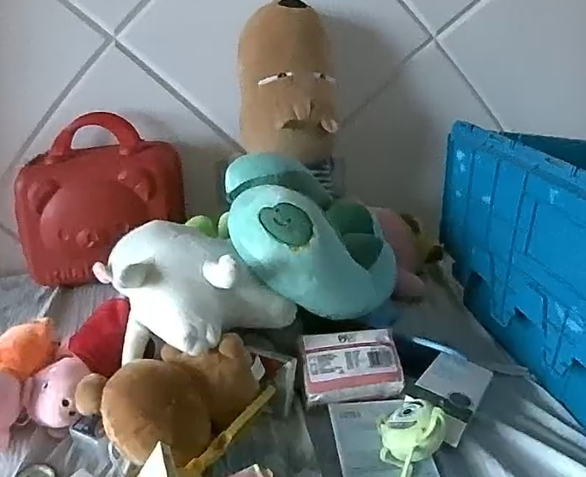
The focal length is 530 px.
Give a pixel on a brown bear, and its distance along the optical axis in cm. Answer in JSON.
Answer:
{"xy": [168, 404], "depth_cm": 48.4}

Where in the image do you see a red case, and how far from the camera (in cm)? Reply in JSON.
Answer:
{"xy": [99, 223], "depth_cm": 83.5}

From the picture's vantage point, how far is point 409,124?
1.020 meters

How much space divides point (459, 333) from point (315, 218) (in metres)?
0.326

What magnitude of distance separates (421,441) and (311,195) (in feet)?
1.242

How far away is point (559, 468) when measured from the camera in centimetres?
48.9

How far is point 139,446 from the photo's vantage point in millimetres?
465

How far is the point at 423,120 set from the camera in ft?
3.351

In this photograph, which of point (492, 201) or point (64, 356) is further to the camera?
point (492, 201)

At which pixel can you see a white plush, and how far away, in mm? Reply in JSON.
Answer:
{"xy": [194, 292], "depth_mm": 555}

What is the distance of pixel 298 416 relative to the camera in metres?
0.581

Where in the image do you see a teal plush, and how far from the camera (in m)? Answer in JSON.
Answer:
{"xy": [314, 249], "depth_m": 0.566}

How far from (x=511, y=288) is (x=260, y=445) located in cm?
36.2

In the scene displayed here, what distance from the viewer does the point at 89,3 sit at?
2.771ft

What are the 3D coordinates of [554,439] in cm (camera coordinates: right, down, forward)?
(30.9, 22.4, 53.6)

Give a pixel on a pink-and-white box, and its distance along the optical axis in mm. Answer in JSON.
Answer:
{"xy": [353, 365], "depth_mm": 583}

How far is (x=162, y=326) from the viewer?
54.2 centimetres

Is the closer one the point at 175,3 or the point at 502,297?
the point at 502,297

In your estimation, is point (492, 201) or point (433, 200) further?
point (433, 200)

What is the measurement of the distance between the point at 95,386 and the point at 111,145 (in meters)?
0.497

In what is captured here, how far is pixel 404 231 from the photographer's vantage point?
2.888 ft

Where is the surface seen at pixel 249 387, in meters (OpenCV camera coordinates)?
(-0.047, 0.155, 0.541)

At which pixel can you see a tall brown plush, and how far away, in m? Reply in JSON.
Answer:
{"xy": [288, 85], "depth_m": 0.802}
